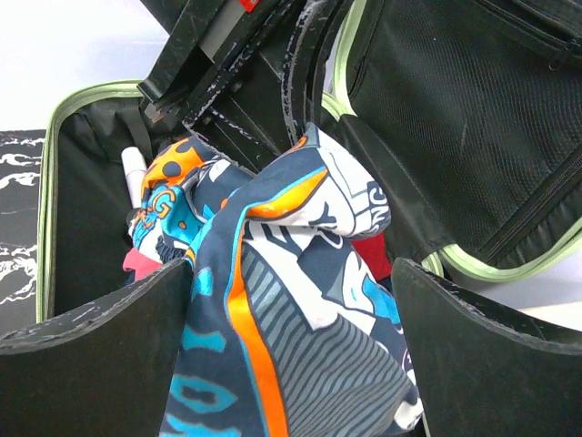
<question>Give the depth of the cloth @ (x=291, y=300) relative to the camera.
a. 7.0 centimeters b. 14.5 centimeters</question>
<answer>b</answer>
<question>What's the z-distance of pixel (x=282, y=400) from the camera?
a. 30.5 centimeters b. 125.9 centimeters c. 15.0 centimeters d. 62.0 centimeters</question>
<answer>c</answer>
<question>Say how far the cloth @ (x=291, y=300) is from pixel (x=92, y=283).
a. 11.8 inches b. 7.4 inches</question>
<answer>a</answer>
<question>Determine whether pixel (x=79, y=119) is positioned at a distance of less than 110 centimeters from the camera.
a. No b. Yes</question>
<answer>b</answer>
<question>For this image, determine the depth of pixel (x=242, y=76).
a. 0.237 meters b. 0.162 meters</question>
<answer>b</answer>
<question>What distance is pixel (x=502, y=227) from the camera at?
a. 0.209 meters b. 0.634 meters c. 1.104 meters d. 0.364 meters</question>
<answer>d</answer>
